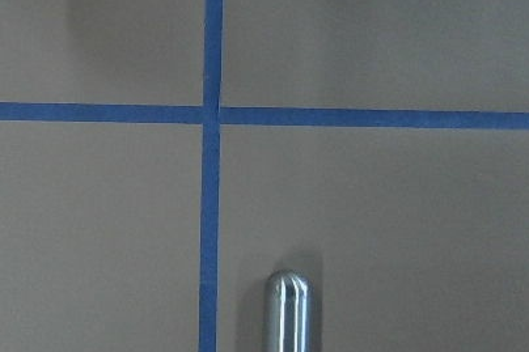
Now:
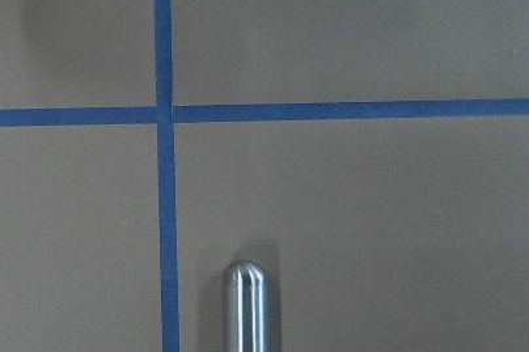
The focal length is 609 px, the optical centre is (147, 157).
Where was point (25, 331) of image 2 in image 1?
[59, 332]
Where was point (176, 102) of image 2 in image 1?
[223, 103]
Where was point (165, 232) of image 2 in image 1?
[207, 237]
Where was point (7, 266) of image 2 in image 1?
[42, 264]
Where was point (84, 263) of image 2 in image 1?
[122, 265]
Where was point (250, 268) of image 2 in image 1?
[294, 279]
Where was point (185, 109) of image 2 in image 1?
[233, 110]
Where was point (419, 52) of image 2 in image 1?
[479, 61]
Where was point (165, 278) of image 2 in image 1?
[204, 284]
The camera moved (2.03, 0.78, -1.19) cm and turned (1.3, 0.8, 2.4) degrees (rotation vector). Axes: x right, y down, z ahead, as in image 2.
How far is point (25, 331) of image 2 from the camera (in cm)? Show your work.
Same point in image 1: (59, 332)
Lens distortion: small
Corrected for the turn = (59, 332) rotated by (-1.3, -0.8, -2.4) degrees = (57, 351)
Shift in x = 57 - 25 = 32 px
Pixels from centre = 57 - 147 = -90 px
Depth = (focal length * move right - pixels from centre * move ahead) / shift = (609 * 2.03 - (-90) * (-1.19)) / 32 = (1236.27 - 107.1) / 32 = 1129.17 / 32 = 35.3 cm
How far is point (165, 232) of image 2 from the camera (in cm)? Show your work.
Same point in image 1: (207, 237)
Lens distortion: small
Corrected for the turn = (207, 237) rotated by (-1.3, -0.8, -2.4) degrees = (202, 249)
Shift in x = 202 - 165 = 37 px
Pixels from centre = 202 - 147 = 55 px
Depth = (focal length * move right - pixels from centre * move ahead) / shift = (609 * 2.03 - 55 * (-1.19)) / 37 = (1236.27 - (-65.45)) / 37 = 1301.72 / 37 = 35.2 cm
